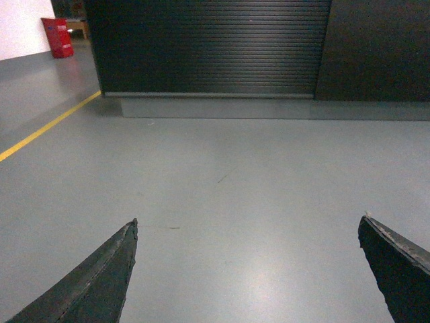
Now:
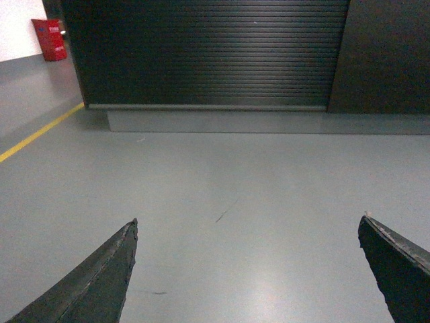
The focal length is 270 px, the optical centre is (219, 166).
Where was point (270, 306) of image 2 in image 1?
[263, 262]
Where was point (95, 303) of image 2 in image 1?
on the gripper
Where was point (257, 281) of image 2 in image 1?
[252, 244]
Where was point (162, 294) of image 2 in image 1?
[170, 253]
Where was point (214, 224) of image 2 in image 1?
[215, 200]
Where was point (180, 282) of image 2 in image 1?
[186, 244]
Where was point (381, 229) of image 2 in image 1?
on the gripper
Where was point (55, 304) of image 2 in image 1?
on the gripper
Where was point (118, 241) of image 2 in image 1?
on the gripper
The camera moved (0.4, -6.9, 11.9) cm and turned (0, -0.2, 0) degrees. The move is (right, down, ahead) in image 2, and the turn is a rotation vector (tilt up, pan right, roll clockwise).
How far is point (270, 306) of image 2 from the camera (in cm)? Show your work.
Same point in image 1: (263, 262)
Lens distortion: small
Without the rotation = (263, 262) rotated by (0, 0.2, 0) degrees = (264, 262)
Shift in y = 262 - 306 = -44 px
Pixels from centre = 262 - 166 = 96 px
Depth = (focal length · move down - pixels from centre · move ahead) / shift = (270 · (-6.9) - 96 · 11.9) / (-44) = (-1863 - 1142.4) / (-44) = -3005.4 / (-44) = 68.3 cm
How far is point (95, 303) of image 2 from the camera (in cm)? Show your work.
Same point in image 1: it moves with the camera, so can't triangulate
Estimated depth ≈ 7.3 cm
